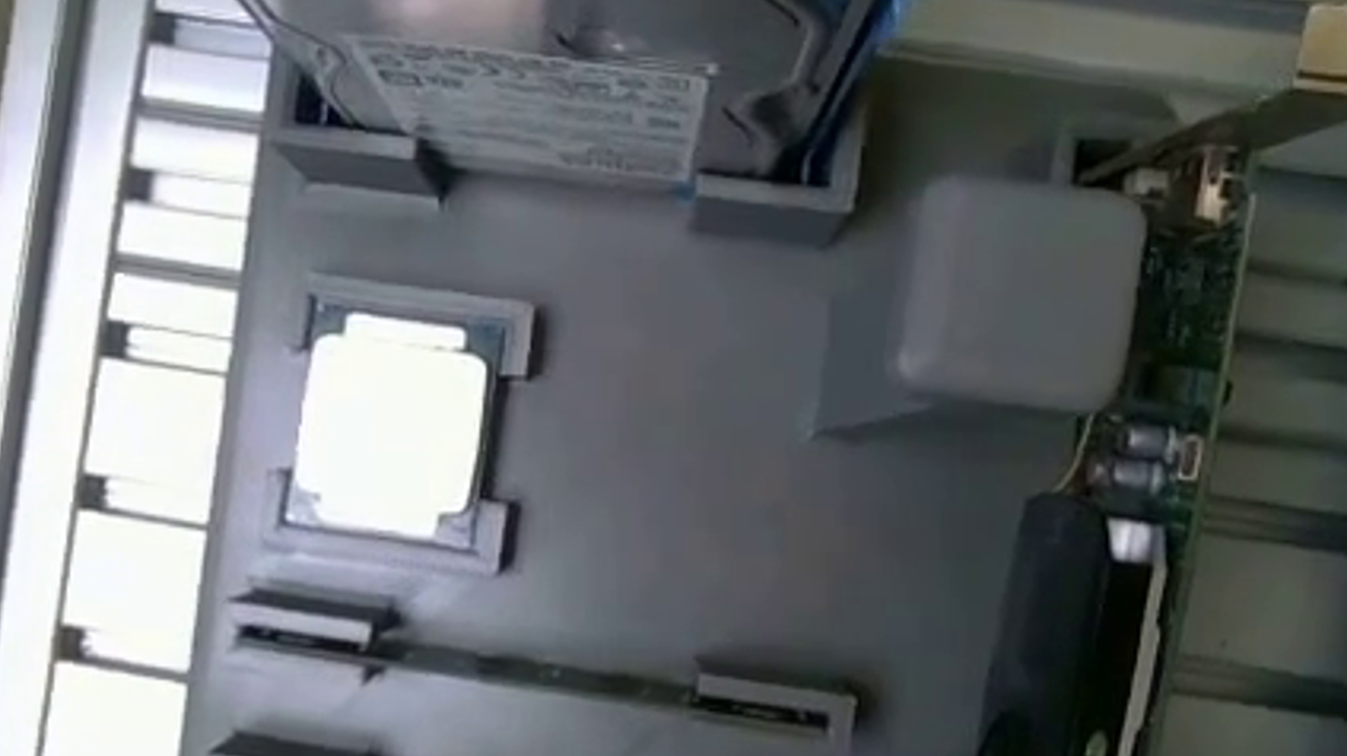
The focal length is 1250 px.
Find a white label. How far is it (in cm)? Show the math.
Location: (484, 106)
Edge pixels: (383, 96), (702, 131)
Span in pixels = √((702 - 383)² + (131 - 96)²) = 321 px
Physical span ≈ 6.1 cm
Distance from the camera = focal length · physical span / span in pixels = 1250 · 6.1 / 321 = 23.8 cm
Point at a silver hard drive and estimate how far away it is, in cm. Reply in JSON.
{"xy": [535, 27], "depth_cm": 19.0}
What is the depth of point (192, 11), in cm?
31.6
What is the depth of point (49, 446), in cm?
32.3
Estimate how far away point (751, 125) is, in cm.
22.7
